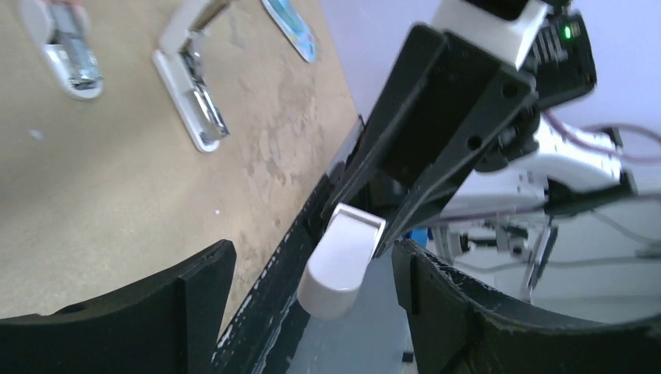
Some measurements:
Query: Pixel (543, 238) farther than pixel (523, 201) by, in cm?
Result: 22.0 cm.
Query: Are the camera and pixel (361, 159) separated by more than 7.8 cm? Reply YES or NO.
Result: YES.
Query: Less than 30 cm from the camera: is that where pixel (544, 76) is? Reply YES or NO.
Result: YES.
